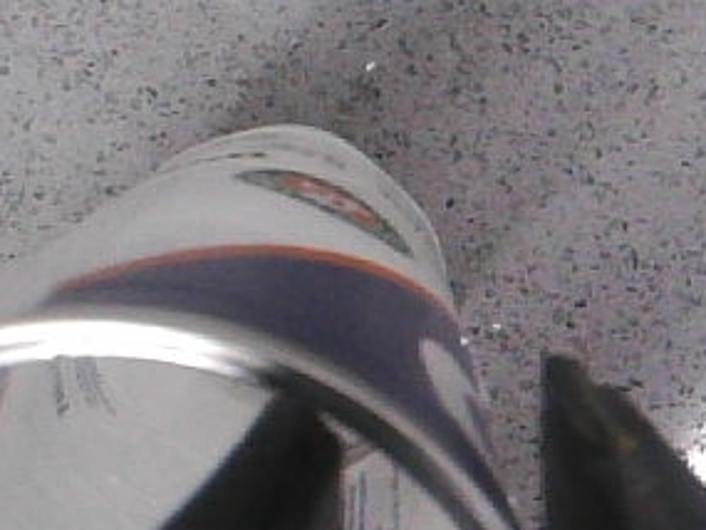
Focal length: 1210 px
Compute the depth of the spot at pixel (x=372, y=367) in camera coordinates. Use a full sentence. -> The spot at pixel (x=372, y=367) is at a depth of 11.4 centimeters.
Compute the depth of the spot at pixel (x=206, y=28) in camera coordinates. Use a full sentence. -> The spot at pixel (x=206, y=28) is at a depth of 32.2 centimeters.
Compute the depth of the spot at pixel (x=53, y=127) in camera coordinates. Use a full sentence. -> The spot at pixel (x=53, y=127) is at a depth of 32.7 centimeters.
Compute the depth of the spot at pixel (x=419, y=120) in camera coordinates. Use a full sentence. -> The spot at pixel (x=419, y=120) is at a depth of 30.9 centimeters.
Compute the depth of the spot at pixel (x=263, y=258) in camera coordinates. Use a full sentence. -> The spot at pixel (x=263, y=258) is at a depth of 13.5 centimeters.
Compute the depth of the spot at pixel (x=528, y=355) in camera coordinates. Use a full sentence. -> The spot at pixel (x=528, y=355) is at a depth of 29.9 centimeters.
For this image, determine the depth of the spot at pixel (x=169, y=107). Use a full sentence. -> From where the picture was taken, the spot at pixel (x=169, y=107) is about 32.1 centimeters away.
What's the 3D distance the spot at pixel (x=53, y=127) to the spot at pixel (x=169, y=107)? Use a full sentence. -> The real-world distance between the spot at pixel (x=53, y=127) and the spot at pixel (x=169, y=107) is approximately 3.2 centimeters.
